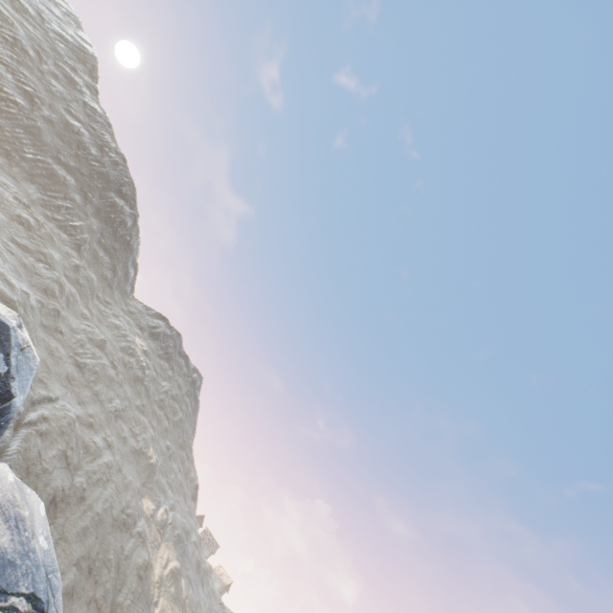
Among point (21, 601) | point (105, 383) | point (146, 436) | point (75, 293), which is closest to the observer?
point (21, 601)

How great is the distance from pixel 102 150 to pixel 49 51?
67.3 ft

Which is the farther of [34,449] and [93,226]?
[93,226]

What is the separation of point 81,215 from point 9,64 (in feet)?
89.6

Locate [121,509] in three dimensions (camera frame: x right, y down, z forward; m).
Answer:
(-23.81, 26.02, 39.38)

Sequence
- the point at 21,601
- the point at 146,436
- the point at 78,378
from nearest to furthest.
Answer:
the point at 21,601 < the point at 78,378 < the point at 146,436

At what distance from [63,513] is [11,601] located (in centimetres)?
2513

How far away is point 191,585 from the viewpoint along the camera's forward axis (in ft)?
167

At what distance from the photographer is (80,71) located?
76812 millimetres

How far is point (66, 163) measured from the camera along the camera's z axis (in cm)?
6562

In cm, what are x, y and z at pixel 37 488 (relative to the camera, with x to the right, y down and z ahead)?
(-2217, 1498, 2530)

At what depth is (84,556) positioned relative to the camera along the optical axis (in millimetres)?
28531

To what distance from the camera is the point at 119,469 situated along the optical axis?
43.4 metres

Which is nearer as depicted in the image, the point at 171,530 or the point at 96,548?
the point at 96,548

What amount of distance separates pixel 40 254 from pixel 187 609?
5783cm

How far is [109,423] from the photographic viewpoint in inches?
1861

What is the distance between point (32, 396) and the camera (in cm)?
2883

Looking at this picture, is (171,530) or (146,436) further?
(146,436)

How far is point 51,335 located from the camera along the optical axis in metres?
41.2

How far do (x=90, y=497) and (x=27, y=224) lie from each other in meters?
41.7

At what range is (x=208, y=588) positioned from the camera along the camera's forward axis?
62.5 metres

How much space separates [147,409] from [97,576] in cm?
4358

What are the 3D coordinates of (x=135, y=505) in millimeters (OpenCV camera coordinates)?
(-24352, 28308, 43656)
